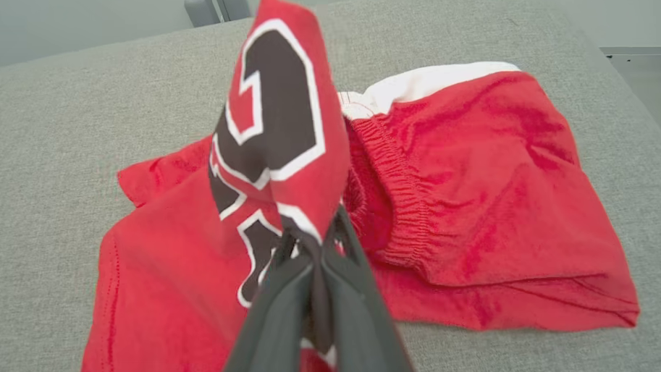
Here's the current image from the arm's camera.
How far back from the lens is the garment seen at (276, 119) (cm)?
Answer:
Approximately 9.0 centimeters.
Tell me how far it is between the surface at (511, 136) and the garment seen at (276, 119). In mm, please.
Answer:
Approximately 193 millimeters.
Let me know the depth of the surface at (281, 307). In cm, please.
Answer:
Approximately 7.0 centimeters.
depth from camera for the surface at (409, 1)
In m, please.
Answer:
Approximately 0.371 meters.
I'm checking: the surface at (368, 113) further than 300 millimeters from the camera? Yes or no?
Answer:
No.
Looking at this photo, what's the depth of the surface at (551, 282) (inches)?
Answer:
Approximately 7.5 inches.
